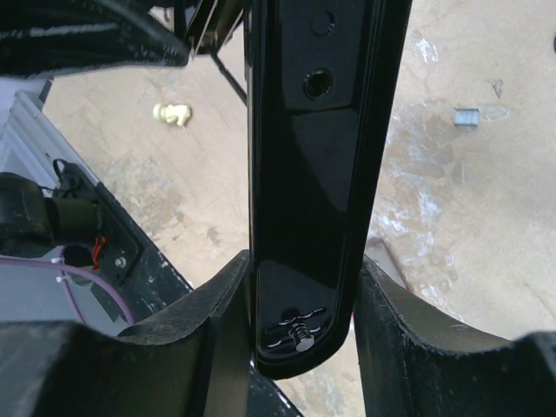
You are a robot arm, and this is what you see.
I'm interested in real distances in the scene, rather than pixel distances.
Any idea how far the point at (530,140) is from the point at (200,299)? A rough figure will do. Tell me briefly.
About 11 inches, straight-line.
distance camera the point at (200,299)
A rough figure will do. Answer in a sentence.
I'd estimate 4 inches.
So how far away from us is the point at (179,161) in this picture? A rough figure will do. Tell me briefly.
About 18 inches from the camera.
